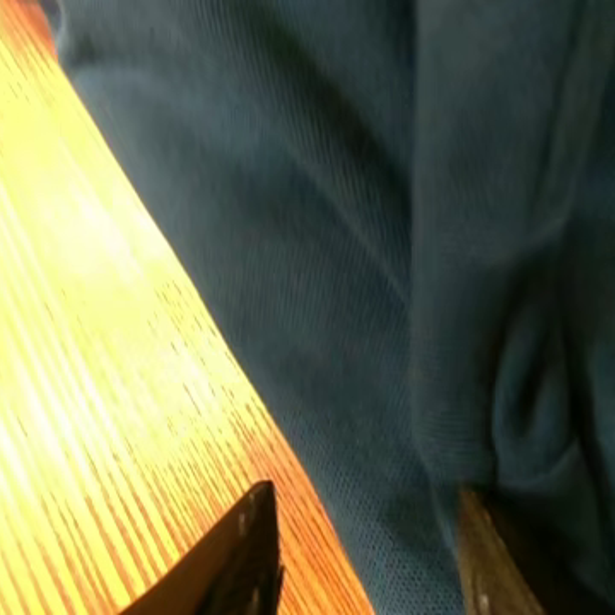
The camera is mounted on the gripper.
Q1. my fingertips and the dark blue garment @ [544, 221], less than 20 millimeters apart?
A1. nope

